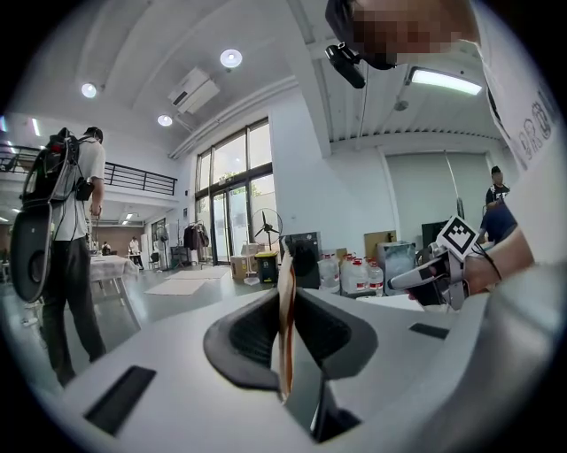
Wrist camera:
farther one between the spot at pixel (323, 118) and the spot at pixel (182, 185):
The spot at pixel (182, 185).
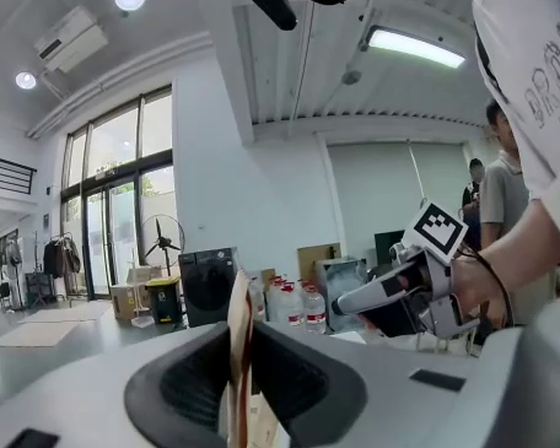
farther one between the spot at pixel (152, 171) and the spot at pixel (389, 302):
The spot at pixel (152, 171).
